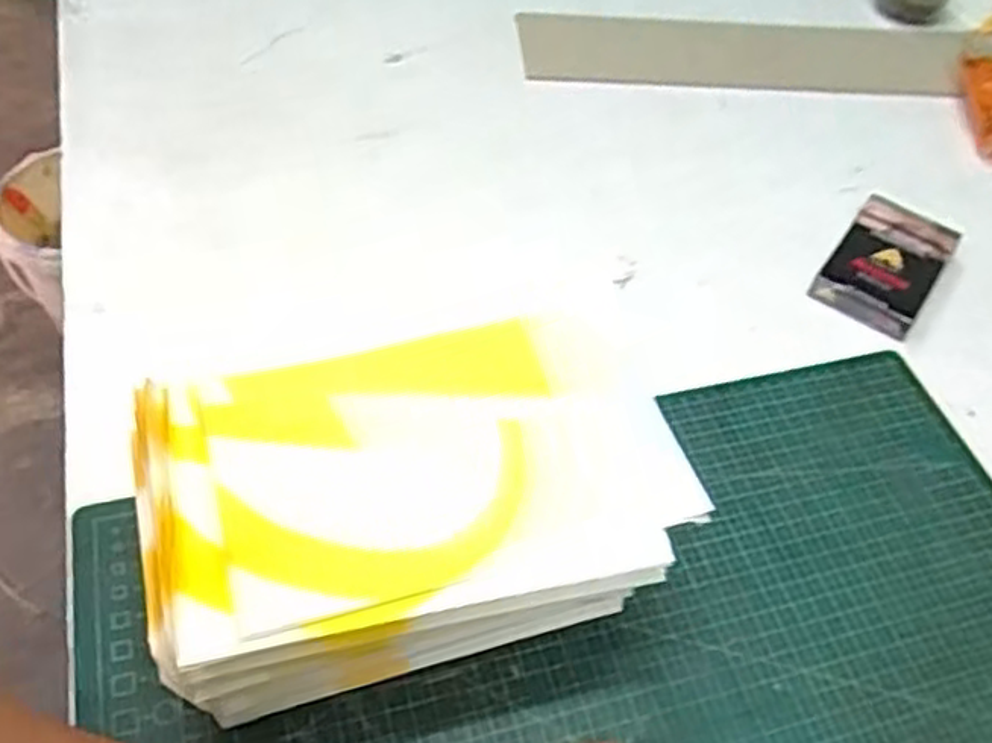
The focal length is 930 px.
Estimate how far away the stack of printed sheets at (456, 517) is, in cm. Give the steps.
Edge pixels: (147, 641), (697, 477)
Real size ≈ 24.3 cm
Apparent size = √((697 − 147)² + (641 − 477)²) = 574 px
Distance from the camera = focal length × real size / apparent size = 930 × 24.3 / 574 = 39.4 cm
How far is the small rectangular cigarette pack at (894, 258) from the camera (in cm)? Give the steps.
Edge pixels: (918, 213), (856, 320)
Real size ≈ 7.6 cm
Apparent size = √((918 − 856)² + (320 − 213)²) = 124 px
Distance from the camera = focal length × real size / apparent size = 930 × 7.6 / 124 = 57.0 cm
